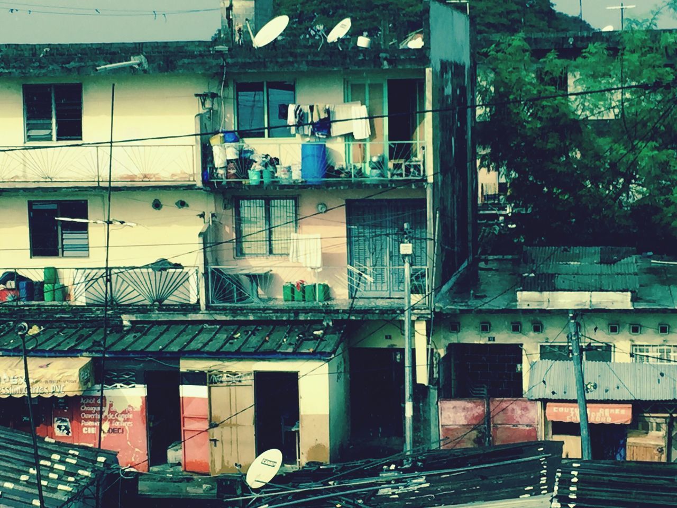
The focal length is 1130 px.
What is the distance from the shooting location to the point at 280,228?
29719 mm

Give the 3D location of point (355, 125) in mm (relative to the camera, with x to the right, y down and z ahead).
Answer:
(421, -3256, 28531)

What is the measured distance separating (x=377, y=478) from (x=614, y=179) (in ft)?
64.0

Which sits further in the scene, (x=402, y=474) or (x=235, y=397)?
(x=235, y=397)

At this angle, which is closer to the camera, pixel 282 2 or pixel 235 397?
pixel 235 397

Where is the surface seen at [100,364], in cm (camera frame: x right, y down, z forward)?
(-599, 277, 2838)

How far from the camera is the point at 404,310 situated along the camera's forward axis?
2777cm

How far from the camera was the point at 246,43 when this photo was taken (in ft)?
102

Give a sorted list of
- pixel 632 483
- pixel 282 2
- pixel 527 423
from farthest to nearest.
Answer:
pixel 282 2 → pixel 527 423 → pixel 632 483

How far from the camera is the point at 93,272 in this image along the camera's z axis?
29766 millimetres

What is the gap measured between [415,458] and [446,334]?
24.6 feet

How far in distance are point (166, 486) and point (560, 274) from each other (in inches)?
436

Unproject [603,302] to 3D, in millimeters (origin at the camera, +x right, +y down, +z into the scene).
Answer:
(6439, 1177, 27453)

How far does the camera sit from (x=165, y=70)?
93.6ft

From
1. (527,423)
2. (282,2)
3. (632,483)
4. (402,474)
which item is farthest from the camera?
(282,2)

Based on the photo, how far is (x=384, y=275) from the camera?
96.8 ft

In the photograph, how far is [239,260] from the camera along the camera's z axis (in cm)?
2986

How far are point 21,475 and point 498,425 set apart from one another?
11.0 m

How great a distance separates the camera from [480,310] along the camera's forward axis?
2778cm

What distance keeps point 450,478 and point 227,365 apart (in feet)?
31.4

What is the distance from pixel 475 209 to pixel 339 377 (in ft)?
38.3

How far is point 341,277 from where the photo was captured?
29.5 metres

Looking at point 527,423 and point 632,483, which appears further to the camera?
point 527,423
